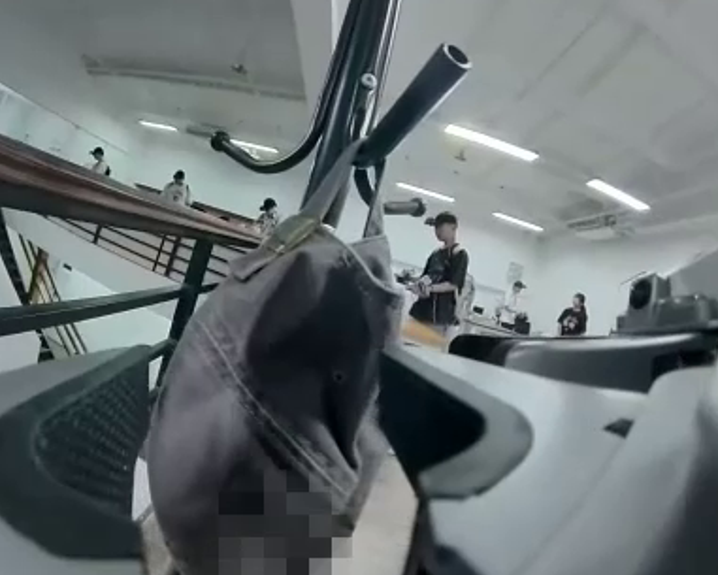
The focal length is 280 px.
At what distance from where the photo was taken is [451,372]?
9.8cm

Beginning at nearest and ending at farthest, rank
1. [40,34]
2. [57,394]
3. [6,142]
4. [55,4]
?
1. [57,394]
2. [6,142]
3. [55,4]
4. [40,34]

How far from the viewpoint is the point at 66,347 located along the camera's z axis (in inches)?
104.03

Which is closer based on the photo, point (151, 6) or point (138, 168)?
point (151, 6)

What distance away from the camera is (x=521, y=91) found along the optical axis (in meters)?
2.835

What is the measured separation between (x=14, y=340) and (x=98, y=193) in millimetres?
2695

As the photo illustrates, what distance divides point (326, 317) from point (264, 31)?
3624mm

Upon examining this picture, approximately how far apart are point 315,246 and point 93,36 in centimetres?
538.1

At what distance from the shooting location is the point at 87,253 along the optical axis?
8.988 ft

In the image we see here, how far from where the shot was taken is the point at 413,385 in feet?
0.336

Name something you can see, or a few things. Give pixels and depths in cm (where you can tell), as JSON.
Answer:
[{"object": "cap", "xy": [274, 430]}, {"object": "rack", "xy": [362, 55], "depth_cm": 17.7}]

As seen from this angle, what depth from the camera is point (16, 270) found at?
7.347ft

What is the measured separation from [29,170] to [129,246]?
12.371 ft

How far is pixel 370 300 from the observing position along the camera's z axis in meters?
0.137

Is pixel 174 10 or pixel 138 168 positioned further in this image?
pixel 138 168

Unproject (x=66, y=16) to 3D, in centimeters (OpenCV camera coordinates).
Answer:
(-377.2, -359.3, 131.5)

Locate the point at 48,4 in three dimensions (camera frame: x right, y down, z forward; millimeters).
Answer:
(-3866, -3596, 991)

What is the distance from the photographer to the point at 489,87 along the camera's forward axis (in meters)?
2.902
